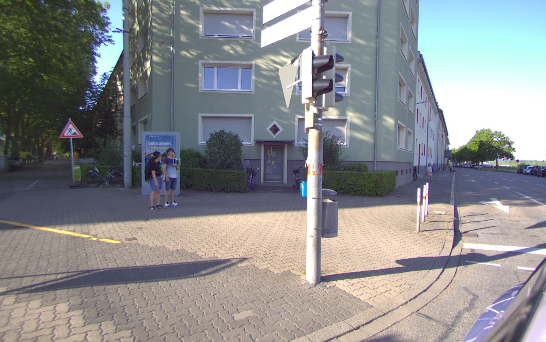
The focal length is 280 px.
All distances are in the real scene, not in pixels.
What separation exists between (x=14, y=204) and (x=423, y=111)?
34492mm

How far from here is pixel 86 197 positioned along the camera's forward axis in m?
9.89

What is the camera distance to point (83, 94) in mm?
19389

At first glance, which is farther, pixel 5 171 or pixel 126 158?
pixel 5 171

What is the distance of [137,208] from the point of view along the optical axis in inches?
319

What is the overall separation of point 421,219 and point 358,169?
22.1 feet

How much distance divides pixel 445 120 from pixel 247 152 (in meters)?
60.4

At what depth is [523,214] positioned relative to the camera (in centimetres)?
883

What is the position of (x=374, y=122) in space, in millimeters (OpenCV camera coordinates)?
(6050, -2492, 16323)

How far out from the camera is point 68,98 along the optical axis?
70.3ft

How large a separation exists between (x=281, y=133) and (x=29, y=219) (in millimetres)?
11956

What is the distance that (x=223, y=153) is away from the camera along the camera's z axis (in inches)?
515

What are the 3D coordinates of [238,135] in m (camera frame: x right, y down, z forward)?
(-1.79, -1.83, 16.50)

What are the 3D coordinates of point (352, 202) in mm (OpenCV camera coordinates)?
(3143, 1277, 10714)

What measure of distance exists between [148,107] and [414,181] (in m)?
19.7

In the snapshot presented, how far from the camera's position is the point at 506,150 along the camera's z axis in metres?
77.0

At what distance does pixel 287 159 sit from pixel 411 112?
38.0 ft

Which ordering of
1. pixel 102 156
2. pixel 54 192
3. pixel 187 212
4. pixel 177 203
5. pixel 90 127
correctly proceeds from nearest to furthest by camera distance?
pixel 187 212
pixel 177 203
pixel 54 192
pixel 102 156
pixel 90 127

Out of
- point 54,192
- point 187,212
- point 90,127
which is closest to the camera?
point 187,212

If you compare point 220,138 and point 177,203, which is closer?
point 177,203

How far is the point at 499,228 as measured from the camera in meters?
7.20

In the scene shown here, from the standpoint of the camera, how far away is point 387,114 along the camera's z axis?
16.3 metres

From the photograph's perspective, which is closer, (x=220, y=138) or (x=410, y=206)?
(x=410, y=206)
